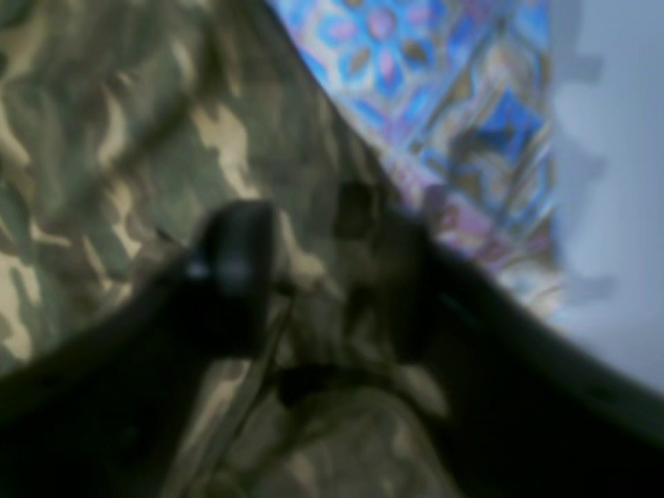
Determine the distance from the point at x=398, y=43 to the point at x=606, y=66. In m, please.
Answer:
0.113
Give me the depth of the point at x=314, y=291. In m, please.
Answer:
0.192
How far does the point at x=43, y=312 sit from the point at x=173, y=164, in m?
Answer:
0.114
what depth is the point at x=303, y=408 at
In m, please.
Answer:
0.203
